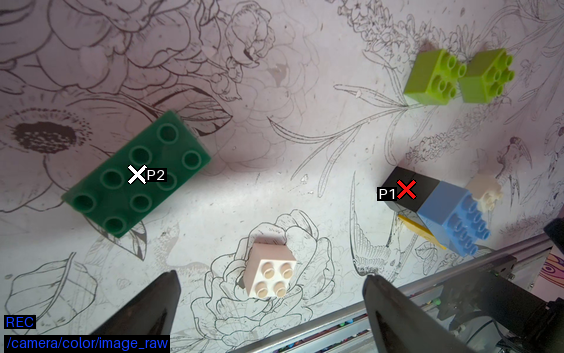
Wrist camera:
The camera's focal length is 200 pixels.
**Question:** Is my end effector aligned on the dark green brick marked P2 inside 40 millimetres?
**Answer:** No.

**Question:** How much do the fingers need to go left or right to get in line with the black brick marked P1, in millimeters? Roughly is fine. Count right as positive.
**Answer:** 118

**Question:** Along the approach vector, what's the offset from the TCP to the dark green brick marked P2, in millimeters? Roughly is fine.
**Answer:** 24

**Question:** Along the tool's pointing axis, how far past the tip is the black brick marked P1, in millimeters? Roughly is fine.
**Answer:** 88

